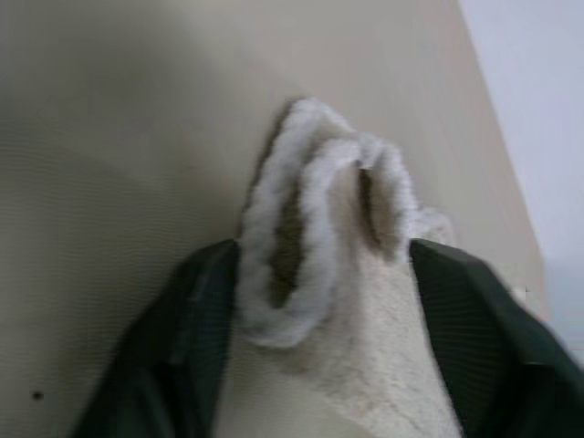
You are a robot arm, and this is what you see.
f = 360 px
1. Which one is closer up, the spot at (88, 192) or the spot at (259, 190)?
the spot at (88, 192)
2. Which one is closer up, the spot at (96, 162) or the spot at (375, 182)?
the spot at (96, 162)
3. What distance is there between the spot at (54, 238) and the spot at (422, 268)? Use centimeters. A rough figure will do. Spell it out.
eight centimetres
